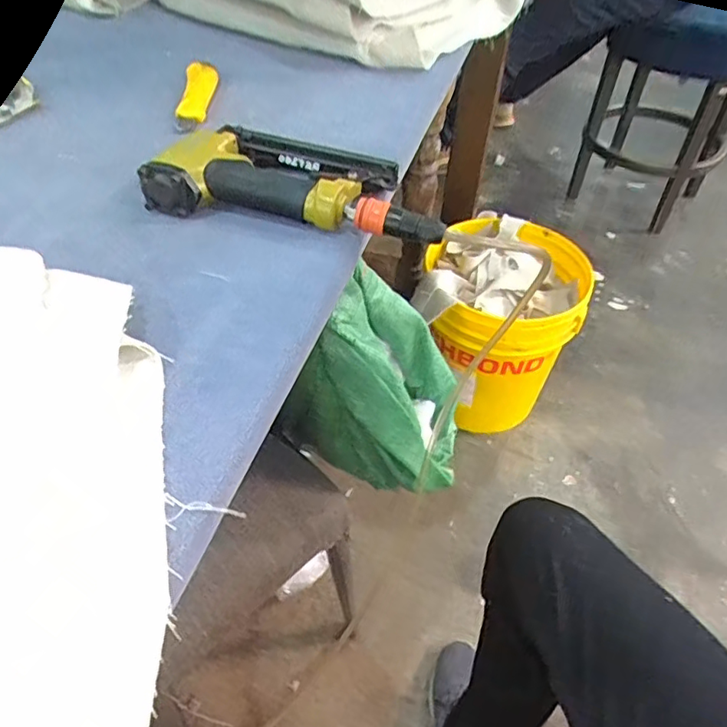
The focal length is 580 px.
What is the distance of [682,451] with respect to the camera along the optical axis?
125.9 cm

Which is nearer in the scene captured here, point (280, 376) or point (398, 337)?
point (280, 376)

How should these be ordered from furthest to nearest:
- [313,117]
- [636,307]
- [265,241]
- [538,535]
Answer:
[636,307]
[313,117]
[538,535]
[265,241]

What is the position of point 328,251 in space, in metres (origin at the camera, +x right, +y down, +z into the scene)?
(-0.029, -0.094, 0.488)

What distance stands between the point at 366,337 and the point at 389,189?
155 mm

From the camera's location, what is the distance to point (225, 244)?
0.486 metres

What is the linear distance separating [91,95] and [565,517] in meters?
0.731

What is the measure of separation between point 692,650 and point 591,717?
10.6 centimetres

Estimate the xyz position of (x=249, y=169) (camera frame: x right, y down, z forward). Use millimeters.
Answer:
(-104, -176, 529)

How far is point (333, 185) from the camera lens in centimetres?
49.1

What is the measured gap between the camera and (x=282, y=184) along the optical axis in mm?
524

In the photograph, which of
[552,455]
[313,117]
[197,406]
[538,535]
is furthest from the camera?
[552,455]

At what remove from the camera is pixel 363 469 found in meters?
0.693

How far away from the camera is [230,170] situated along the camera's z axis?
0.523m

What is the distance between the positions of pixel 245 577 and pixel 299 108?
534 mm

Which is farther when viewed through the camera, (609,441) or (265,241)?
(609,441)

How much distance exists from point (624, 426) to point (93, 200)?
1173 mm

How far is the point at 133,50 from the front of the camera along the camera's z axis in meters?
0.804

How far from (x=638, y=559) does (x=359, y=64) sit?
998mm

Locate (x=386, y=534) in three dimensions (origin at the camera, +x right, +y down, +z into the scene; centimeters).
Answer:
(4.3, 32.9, 111.8)

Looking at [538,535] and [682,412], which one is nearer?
[538,535]

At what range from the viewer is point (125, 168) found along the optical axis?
570mm

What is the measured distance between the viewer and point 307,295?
1.476 ft
